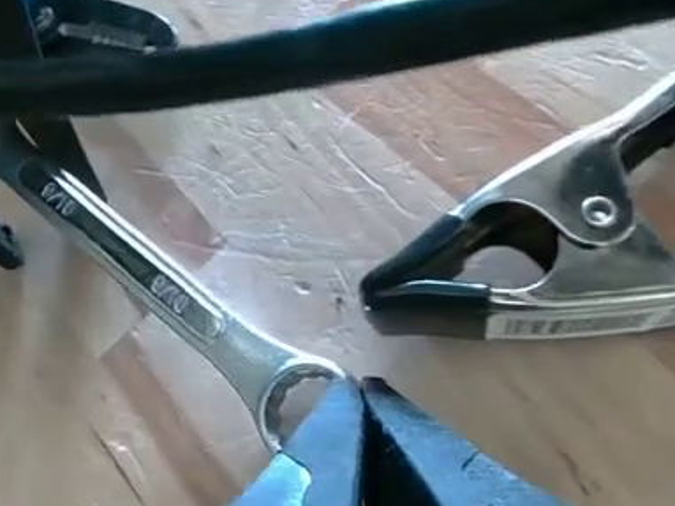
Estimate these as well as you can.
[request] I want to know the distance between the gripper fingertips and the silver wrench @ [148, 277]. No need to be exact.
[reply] about 6 centimeters
